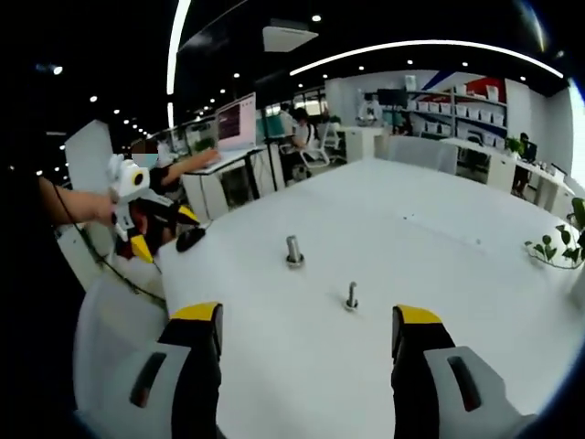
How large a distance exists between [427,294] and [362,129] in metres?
3.207

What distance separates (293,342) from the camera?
23.9cm

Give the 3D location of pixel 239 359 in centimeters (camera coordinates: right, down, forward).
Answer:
(-8.4, 19.2, 21.6)

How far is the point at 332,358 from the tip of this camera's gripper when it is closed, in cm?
14.7

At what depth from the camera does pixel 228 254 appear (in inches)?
17.46

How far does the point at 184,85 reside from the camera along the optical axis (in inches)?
111.37

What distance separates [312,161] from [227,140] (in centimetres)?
186.2

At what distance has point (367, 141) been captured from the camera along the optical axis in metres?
2.902

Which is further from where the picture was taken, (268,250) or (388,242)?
(268,250)

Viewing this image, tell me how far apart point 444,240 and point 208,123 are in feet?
16.323

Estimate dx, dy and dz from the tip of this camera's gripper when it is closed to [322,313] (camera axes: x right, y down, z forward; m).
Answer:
(0.031, 0.076, 0.152)

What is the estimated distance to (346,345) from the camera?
0.729 ft

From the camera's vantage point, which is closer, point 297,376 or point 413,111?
point 297,376

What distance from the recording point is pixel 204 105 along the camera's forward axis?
3.686 metres

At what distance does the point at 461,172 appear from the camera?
2.730m

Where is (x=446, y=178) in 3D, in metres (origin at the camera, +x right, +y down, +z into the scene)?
(0.693, -0.214, 0.706)

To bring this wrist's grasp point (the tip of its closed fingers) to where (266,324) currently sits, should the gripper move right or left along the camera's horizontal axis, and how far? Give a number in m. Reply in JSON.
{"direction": "left", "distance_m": 0.056}

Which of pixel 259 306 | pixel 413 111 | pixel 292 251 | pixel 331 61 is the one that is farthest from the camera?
pixel 331 61

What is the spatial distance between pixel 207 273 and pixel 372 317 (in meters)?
0.342

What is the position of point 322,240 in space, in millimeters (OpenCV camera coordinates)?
(52, 37, 446)

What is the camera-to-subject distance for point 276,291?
1.084 feet

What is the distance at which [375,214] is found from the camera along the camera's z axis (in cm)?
51.4

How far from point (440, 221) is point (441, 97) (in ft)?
14.322

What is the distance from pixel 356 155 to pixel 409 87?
2368 millimetres

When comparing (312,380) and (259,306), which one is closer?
(312,380)

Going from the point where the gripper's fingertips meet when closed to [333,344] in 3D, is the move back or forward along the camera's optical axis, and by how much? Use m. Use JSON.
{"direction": "forward", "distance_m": 0.102}

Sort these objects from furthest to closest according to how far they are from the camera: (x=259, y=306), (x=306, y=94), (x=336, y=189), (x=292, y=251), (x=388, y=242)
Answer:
(x=306, y=94) → (x=336, y=189) → (x=388, y=242) → (x=292, y=251) → (x=259, y=306)
